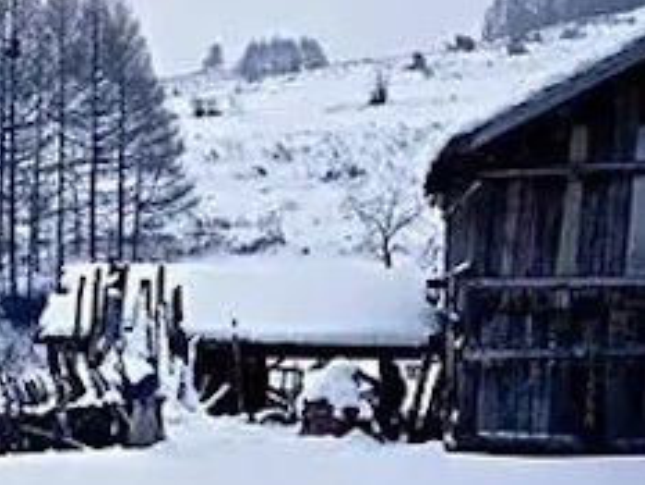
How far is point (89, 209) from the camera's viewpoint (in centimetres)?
4281

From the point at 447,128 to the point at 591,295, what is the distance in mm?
2831

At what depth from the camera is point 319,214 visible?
4777 centimetres

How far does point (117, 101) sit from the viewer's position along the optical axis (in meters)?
44.1

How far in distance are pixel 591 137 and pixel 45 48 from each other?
33.9 m

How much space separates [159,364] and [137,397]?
4.42 metres

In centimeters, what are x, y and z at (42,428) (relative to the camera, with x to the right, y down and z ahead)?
(-400, 267, 1583)

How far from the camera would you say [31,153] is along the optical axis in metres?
44.7

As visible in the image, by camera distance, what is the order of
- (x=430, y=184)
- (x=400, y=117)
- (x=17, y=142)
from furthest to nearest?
(x=400, y=117), (x=17, y=142), (x=430, y=184)

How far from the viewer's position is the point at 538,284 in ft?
48.6

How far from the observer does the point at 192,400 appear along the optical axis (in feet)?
72.4

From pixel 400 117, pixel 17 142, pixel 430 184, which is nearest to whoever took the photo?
pixel 430 184

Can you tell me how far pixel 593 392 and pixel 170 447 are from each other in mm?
5418

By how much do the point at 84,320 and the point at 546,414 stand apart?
40.5 ft

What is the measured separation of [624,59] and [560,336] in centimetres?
346

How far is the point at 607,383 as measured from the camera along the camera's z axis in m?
14.8

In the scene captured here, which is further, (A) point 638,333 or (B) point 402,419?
(B) point 402,419

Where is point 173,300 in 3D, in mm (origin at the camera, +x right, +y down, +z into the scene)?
(-3088, 1199, 23226)

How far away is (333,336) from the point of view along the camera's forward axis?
2119cm

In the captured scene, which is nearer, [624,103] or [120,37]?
[624,103]

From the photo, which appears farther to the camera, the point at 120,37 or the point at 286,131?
the point at 286,131

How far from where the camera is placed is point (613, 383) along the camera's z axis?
14843mm

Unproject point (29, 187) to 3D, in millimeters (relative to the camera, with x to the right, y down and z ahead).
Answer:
(-11934, -2294, 45051)
